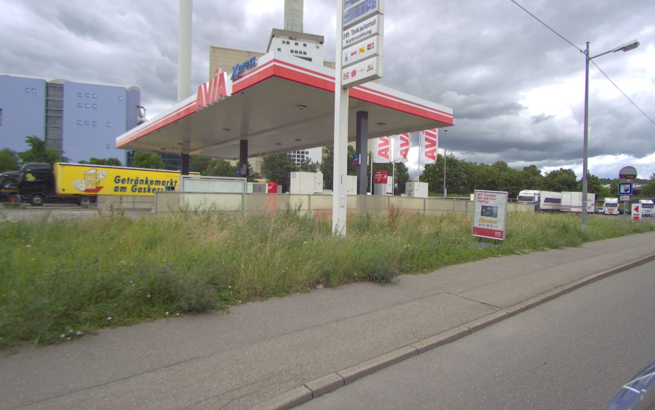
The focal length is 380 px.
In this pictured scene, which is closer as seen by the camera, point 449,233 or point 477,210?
point 449,233

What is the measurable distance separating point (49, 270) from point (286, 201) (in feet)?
23.5

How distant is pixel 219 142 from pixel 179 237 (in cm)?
2030

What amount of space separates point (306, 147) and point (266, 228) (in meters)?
20.5

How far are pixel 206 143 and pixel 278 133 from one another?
7.27m

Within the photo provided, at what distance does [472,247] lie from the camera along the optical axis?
887cm

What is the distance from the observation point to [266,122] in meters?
19.1

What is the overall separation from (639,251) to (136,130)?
2652cm

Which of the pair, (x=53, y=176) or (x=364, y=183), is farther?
(x=53, y=176)

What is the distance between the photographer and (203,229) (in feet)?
25.1

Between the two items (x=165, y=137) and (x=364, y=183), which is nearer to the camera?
(x=364, y=183)

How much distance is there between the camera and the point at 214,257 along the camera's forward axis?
5.61m

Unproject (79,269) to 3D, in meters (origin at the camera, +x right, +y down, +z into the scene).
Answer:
(-3.04, 0.76, 4.68)

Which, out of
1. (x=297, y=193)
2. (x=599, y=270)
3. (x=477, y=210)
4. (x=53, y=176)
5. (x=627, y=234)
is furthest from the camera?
(x=53, y=176)

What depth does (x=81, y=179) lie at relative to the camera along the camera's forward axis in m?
37.0

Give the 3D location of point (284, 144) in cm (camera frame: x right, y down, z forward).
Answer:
(-314, -417, 2712)

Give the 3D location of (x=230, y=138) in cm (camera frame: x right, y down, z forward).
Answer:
(-622, -412, 2418)

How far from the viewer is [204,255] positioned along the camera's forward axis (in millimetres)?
5943

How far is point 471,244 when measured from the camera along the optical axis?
30.3ft

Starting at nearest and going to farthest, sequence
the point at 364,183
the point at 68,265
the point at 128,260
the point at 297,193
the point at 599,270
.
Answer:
the point at 68,265
the point at 128,260
the point at 599,270
the point at 297,193
the point at 364,183

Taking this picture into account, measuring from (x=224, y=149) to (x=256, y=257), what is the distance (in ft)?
82.6

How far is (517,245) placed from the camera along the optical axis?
33.7 ft

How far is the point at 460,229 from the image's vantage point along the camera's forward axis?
10803 millimetres
